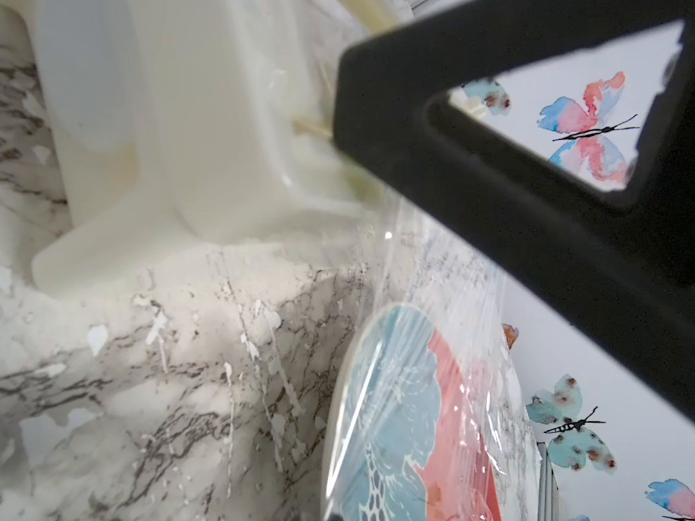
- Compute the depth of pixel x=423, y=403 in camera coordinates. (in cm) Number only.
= 26.1
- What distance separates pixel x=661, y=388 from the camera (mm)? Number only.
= 62
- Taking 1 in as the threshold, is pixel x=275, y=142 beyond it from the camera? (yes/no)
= yes
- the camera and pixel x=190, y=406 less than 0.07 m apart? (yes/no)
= no
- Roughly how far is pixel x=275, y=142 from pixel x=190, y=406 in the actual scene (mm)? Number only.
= 96
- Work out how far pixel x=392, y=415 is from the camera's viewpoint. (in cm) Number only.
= 22.5
